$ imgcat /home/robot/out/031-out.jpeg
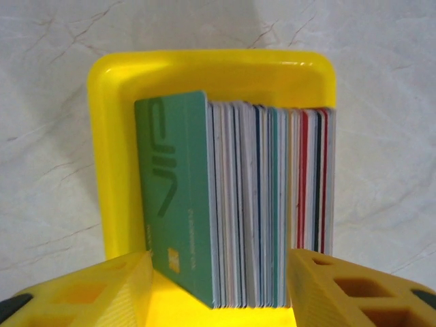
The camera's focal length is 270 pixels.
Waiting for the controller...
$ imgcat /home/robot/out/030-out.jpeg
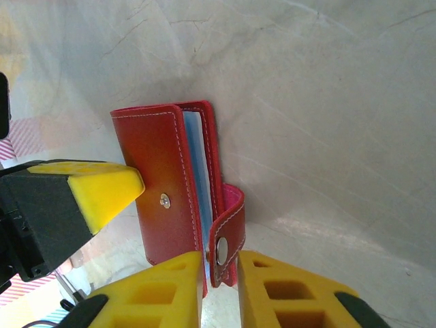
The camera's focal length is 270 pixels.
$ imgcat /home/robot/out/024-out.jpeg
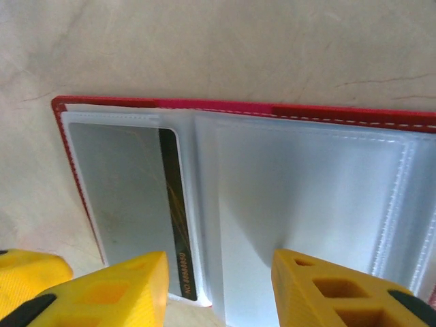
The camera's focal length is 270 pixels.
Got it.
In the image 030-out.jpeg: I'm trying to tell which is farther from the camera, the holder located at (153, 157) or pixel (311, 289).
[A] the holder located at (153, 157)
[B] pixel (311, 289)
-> [A]
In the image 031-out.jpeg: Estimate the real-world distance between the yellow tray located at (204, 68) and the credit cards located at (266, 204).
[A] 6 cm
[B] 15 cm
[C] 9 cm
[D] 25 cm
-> [A]
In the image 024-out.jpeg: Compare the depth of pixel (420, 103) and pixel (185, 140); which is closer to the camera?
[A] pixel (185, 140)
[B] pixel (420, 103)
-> [B]
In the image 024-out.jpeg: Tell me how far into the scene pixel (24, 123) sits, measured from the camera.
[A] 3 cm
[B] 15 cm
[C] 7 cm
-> [B]
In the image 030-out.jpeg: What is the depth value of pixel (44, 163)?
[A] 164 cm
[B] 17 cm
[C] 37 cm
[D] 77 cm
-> [B]
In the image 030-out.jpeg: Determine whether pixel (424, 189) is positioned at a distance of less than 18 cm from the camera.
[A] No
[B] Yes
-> [B]
